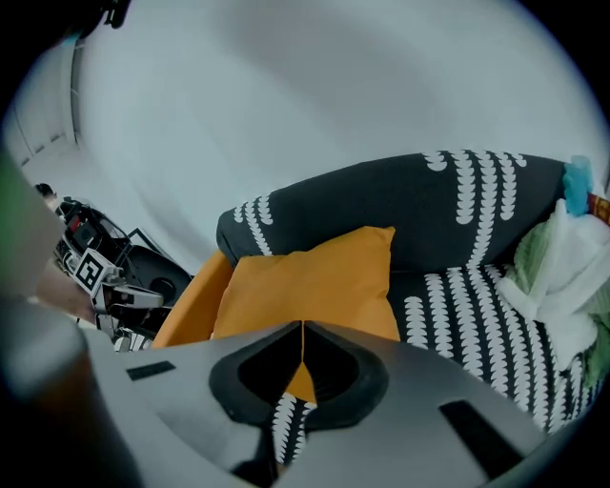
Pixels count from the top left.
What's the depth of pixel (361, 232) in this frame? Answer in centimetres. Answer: 28.4 cm
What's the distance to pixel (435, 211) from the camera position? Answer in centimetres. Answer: 23.7 cm
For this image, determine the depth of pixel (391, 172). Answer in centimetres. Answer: 23.7 cm
